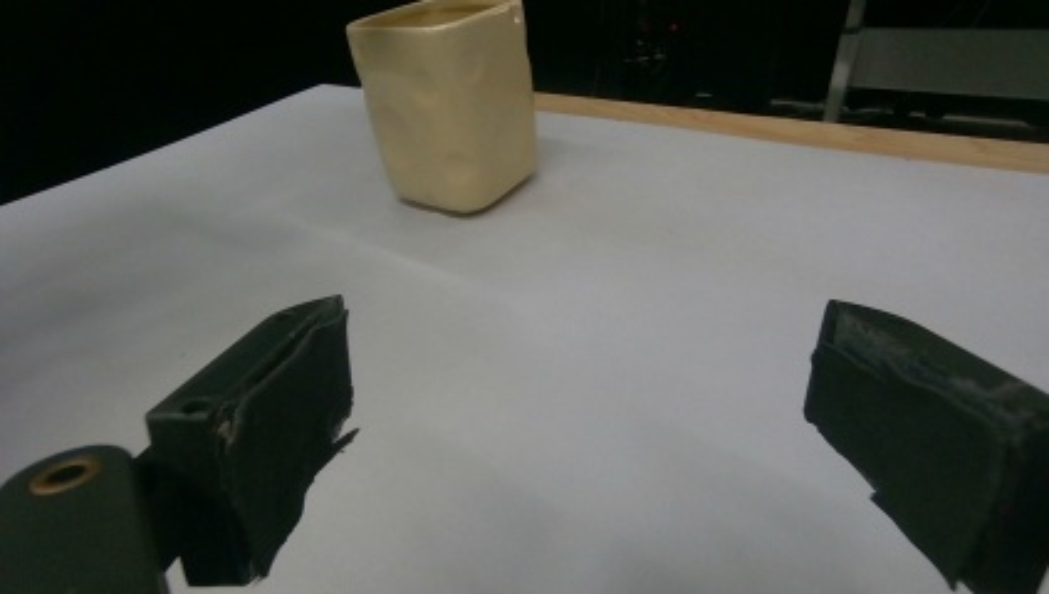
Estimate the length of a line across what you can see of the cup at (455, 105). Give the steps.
Real size ≈ 10.1 cm
Edge pixels: (368, 116), (533, 97)
Size in the image = √((533 - 368)² + (116 - 97)²) = 166 px
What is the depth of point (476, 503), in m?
0.180
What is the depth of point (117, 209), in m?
0.418
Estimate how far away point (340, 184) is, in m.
0.404
